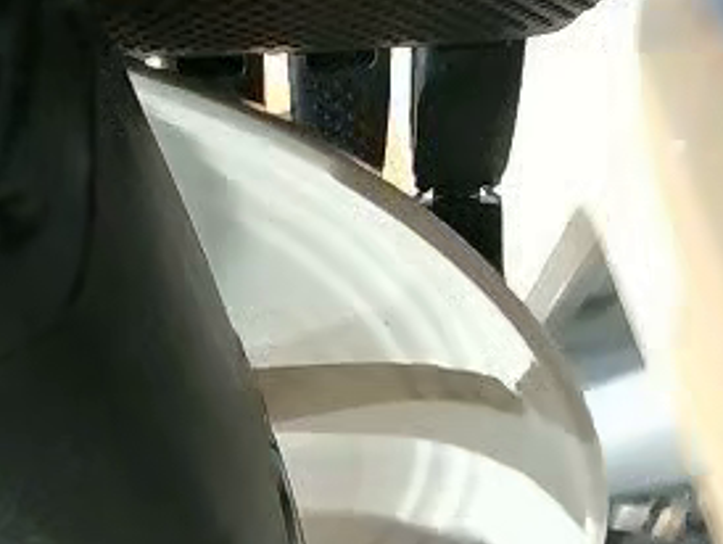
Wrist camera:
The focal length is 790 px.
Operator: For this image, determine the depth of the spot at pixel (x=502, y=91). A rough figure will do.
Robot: Roughly 5 inches.
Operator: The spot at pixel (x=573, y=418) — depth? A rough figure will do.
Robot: Roughly 4 inches.
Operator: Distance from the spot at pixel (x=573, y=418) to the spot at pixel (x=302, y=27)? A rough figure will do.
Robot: Roughly 3 inches.
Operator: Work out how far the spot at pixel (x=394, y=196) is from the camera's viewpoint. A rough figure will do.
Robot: Roughly 4 inches.
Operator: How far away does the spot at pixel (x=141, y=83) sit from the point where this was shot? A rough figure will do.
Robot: Roughly 3 inches.
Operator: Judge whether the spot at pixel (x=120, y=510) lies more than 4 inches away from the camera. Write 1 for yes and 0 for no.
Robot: 0
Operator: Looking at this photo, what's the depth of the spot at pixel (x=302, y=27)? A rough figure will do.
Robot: Roughly 3 inches.
